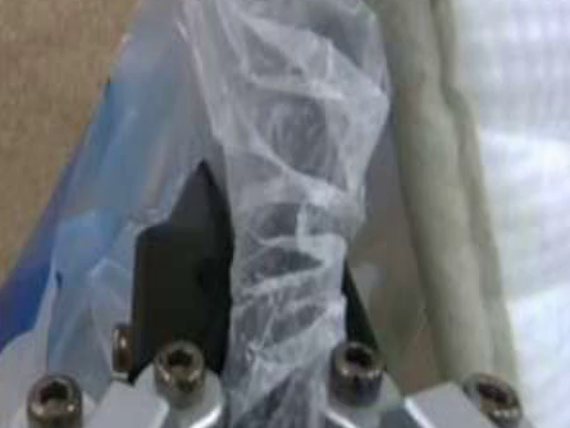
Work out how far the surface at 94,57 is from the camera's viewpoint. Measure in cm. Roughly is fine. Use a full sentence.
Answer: The depth of the surface at 94,57 is 50 centimeters.
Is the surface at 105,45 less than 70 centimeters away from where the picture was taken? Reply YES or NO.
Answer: YES.
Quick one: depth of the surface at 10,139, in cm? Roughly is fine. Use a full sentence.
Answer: From the viewpoint of this photo, the surface at 10,139 is 45 centimeters away.
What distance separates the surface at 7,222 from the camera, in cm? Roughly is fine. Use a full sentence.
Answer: Along the camera's viewing axis, the surface at 7,222 is 42 centimeters out.
